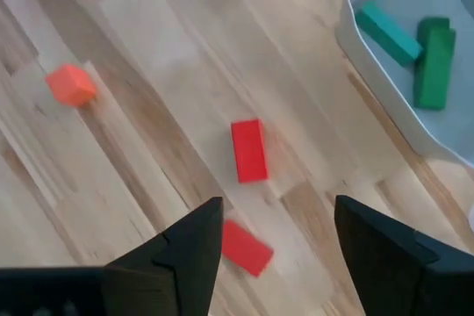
Question: Suppose a hand presses on the camera-view right side of the orange-red block seen at 69,82 and shoves it sideways; will the orange-red block seen at 69,82 go away from the gripper or toward the gripper?
Answer: Away from the gripper

Question: Which half of the photo should I crop off to remove the orange-red block seen at 69,82, right or left?
Answer: Left

Question: Suppose the image is rotated 180 degrees. Which of the orange-red block seen at 69,82 or the red block seen at 247,251 would end up nearer the bottom edge?
Answer: The orange-red block

